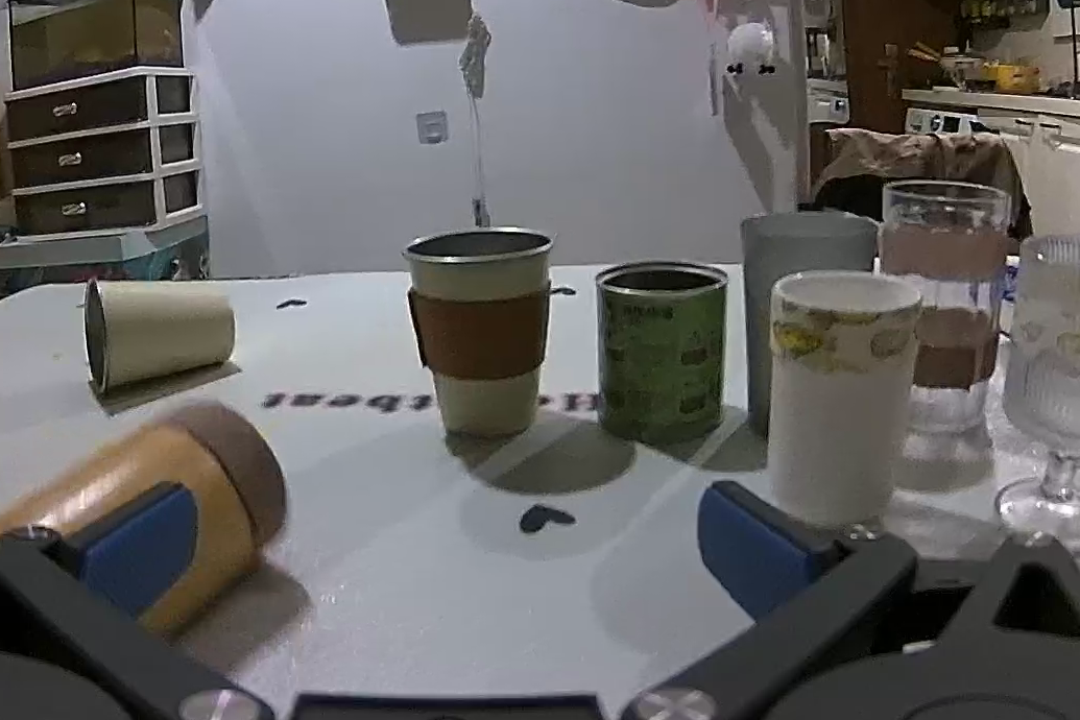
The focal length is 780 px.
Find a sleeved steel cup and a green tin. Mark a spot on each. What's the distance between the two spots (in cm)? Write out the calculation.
Sleeved steel cup: pixel (480, 343), depth ≈ 40.2 cm
Green tin: pixel (663, 349), depth ≈ 38.3 cm
Offset in the image plane ≈ 9.2 cm
Depth offset = 40.2 − 38.3 = 1.9 cm
Distance = √(offset in the image plane² + depth offset²) = √(9.2² + 1.9²) = 9.4 cm
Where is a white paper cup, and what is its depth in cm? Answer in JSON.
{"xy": [840, 396], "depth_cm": 26.9}
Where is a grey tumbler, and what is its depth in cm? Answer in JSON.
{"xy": [794, 244], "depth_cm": 35.0}
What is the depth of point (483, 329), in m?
0.399
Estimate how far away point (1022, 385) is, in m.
0.249
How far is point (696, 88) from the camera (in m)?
1.269
